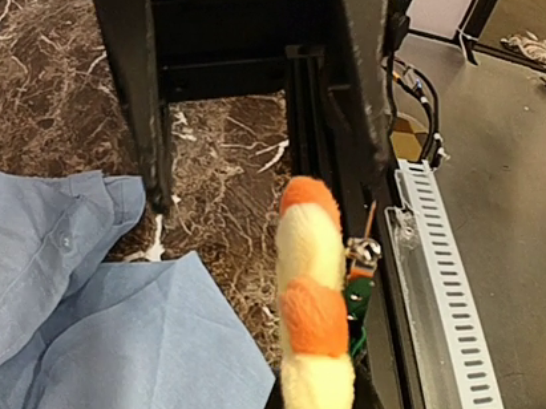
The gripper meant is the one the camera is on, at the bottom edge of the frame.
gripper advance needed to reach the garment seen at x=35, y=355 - 8.8 cm
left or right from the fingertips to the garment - Left
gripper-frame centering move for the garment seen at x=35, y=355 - Left by 16.1 cm / down by 11.5 cm
